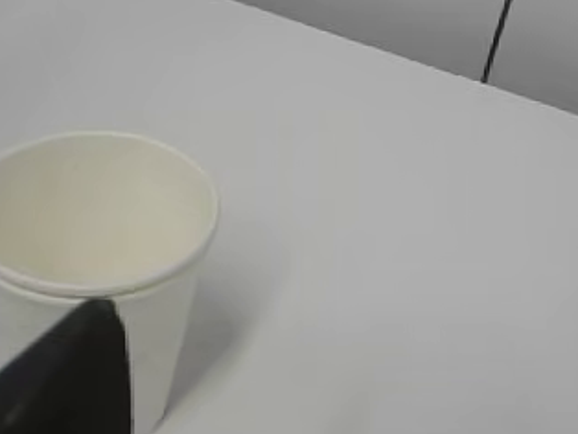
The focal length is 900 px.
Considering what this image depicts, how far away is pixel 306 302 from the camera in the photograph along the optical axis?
37.7cm

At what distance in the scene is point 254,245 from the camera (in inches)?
15.79

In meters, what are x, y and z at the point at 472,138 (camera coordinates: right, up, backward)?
(0.102, 0.043, -0.494)

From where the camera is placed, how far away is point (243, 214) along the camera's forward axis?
16.41 inches

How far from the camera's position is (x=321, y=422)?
331 millimetres

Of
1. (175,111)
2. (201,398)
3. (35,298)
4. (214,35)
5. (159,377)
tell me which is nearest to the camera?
(35,298)

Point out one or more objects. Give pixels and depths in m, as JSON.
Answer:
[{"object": "cup", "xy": [89, 254], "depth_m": 0.310}]

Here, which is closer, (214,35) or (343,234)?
(343,234)

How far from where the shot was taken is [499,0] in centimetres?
55.1

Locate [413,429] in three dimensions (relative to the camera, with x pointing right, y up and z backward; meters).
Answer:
(0.046, -0.078, -0.333)

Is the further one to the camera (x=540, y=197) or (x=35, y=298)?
(x=540, y=197)

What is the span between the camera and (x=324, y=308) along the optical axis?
376mm

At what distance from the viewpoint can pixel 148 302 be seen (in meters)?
0.261

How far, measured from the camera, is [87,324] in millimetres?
111

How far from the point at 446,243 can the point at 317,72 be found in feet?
0.516

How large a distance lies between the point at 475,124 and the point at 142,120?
0.185m

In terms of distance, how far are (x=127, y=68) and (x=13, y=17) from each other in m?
0.081

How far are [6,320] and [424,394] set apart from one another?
6.22 inches
